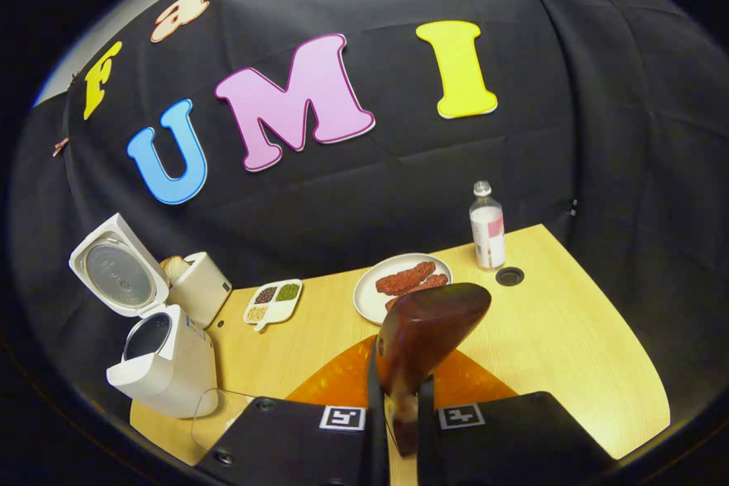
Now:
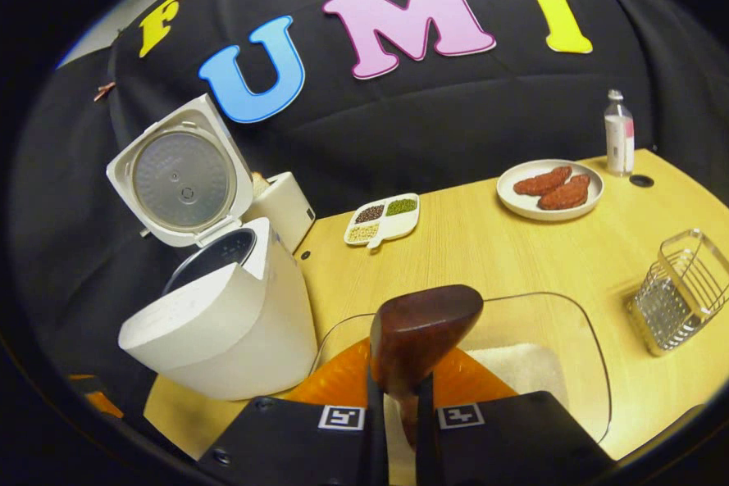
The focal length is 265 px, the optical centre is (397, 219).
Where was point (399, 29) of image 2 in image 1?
[280, 117]
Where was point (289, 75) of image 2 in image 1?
[195, 164]
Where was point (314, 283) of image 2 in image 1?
[222, 349]
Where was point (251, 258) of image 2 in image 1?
[166, 343]
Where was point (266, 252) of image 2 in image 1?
[176, 338]
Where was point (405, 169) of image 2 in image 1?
[300, 250]
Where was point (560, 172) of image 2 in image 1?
[422, 269]
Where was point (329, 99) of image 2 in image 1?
[230, 186]
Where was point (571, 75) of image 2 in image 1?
[465, 144]
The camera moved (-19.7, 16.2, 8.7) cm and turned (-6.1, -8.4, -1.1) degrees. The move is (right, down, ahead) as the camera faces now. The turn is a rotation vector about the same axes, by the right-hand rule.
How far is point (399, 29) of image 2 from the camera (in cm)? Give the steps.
In image 1: (280, 117)
Lens distortion: too large to triangulate
Estimated depth ≈ 46.4 cm
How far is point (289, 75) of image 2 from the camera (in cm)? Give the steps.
In image 1: (195, 164)
Lens distortion: too large to triangulate
Estimated depth ≈ 51.9 cm
